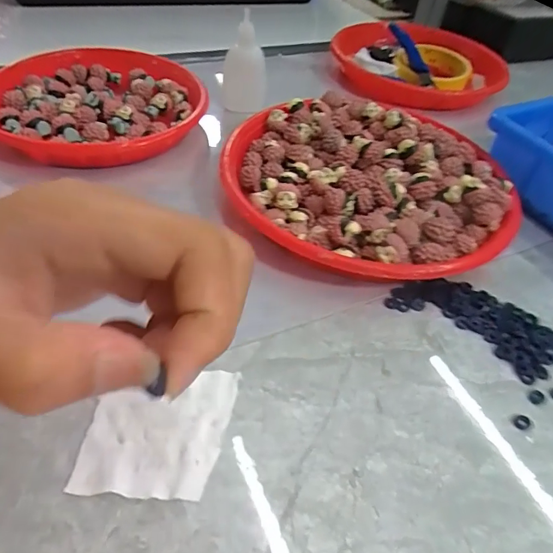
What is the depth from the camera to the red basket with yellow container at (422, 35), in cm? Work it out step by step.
Edge pixels: (331, 46), (507, 85)
Actual span across the view ~ 22.7 cm
Span in pixels = sqrt((507 - 331)**2 + (85 - 46)**2) = 180 px
Focal length ~ 420 px
Distance = focal length * actual span / span in pixels = 420 * 22.7 / 180 = 53.0 cm
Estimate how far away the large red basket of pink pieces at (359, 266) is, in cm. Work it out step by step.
Edge pixels: (220, 187), (519, 200)
Actual span across the view ~ 24.5 cm
Span in pixels = sqrt((519 - 220)**2 + (200 - 187)**2) = 299 px
Distance = focal length * actual span / span in pixels = 420 * 24.5 / 299 = 34.4 cm
